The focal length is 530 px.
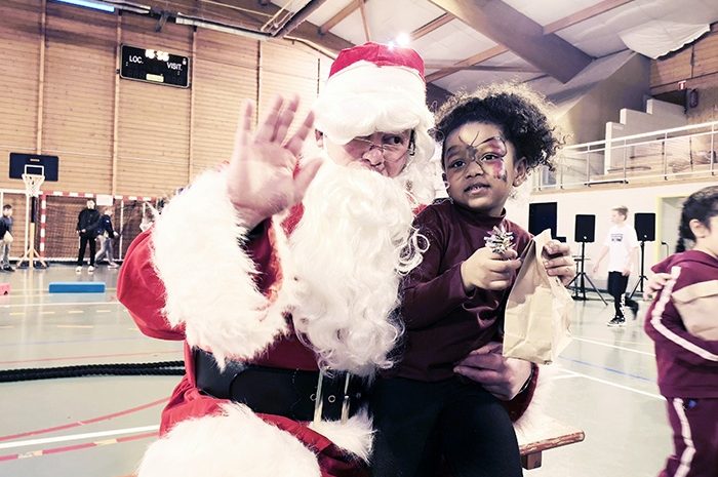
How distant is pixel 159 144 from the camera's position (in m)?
12.7

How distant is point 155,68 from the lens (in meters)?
12.5

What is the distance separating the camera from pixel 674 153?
33.0 ft

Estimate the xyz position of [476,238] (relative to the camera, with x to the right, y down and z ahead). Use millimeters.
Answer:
(280, 0, 1273)

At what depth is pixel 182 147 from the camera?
42.3 feet

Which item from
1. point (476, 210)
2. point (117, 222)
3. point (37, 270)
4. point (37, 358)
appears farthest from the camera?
point (117, 222)

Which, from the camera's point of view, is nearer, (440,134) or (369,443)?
(369,443)

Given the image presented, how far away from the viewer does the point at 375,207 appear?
1.17 metres

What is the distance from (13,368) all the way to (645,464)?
389cm

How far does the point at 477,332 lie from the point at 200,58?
13461 mm

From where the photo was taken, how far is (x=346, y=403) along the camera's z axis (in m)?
1.16

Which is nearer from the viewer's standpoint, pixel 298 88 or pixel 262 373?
pixel 262 373

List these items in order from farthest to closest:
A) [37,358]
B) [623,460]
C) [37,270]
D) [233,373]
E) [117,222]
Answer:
[117,222] > [37,270] > [37,358] > [623,460] > [233,373]

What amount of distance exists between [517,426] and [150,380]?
2.91m

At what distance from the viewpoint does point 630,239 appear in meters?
6.76

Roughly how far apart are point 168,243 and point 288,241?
24 centimetres

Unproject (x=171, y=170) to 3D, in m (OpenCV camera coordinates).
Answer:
(-4.49, -1.62, 12.82)

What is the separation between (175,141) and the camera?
12.8 m

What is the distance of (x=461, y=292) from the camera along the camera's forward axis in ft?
3.52

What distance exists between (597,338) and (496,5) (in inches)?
340

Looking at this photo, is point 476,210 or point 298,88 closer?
point 476,210

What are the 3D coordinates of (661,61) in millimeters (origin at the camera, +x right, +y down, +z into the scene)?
(7652, -4495, 13531)

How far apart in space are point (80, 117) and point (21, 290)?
6.04 m
